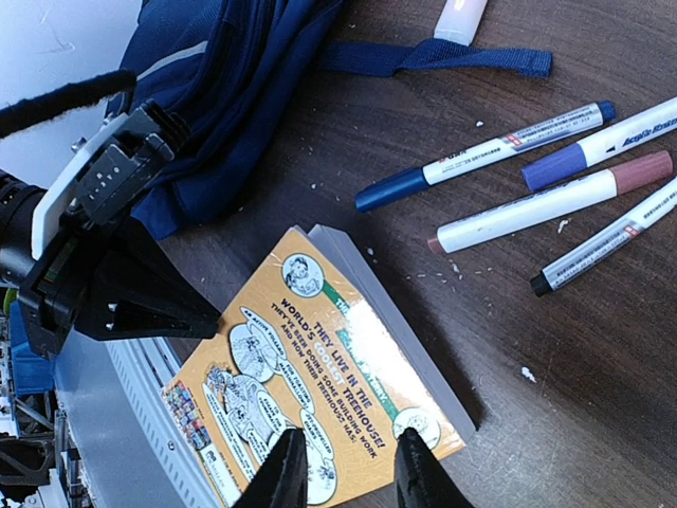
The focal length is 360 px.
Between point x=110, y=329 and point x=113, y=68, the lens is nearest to point x=110, y=329.
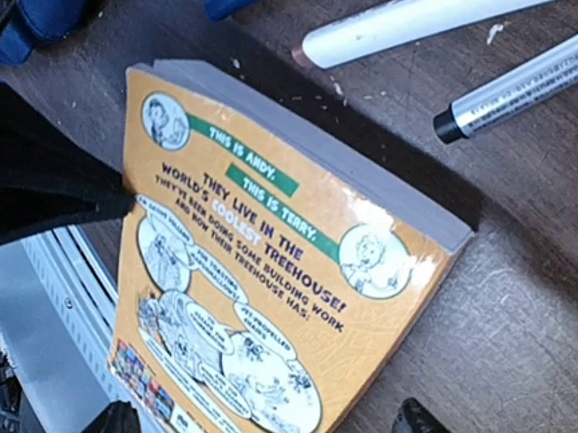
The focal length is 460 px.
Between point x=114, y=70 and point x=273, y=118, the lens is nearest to point x=273, y=118.
